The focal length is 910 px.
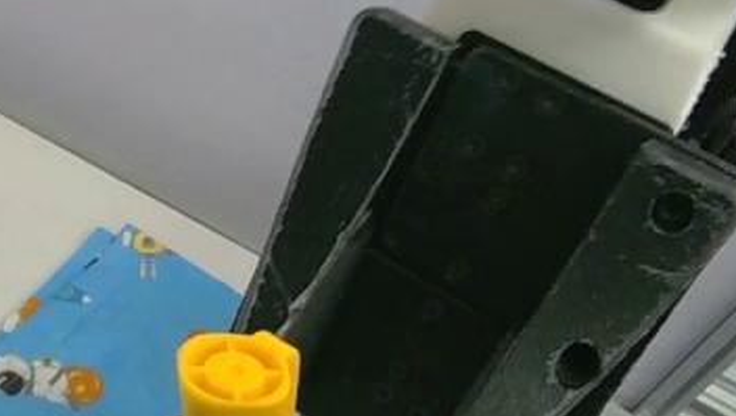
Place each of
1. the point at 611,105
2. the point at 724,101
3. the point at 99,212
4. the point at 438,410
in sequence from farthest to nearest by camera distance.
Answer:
1. the point at 99,212
2. the point at 724,101
3. the point at 438,410
4. the point at 611,105

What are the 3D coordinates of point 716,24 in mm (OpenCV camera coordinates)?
(65, -34, 187)

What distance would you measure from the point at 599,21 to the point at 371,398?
0.096 m

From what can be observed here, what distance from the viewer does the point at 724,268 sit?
0.824 m

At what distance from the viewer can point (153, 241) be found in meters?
0.781

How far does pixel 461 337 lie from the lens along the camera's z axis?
0.205m

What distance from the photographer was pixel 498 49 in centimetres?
19.4

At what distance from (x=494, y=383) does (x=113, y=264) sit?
2.024ft

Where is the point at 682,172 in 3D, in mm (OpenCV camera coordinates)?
(56, -6, 174)

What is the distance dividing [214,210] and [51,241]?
8.50 inches

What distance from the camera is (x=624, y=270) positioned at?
17.5 cm

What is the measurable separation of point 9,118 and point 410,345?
2.713 feet

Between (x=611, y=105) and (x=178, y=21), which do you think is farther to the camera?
(x=178, y=21)

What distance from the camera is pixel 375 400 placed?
0.215 metres

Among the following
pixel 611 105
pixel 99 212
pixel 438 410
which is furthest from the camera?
pixel 99 212

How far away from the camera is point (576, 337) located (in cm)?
17.4

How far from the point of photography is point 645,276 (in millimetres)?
174

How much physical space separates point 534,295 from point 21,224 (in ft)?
2.085

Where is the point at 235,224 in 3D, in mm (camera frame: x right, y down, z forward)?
(-139, 18, 929)

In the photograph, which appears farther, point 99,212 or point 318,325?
point 99,212

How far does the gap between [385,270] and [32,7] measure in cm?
76.3

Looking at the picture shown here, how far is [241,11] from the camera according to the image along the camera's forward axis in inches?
32.36
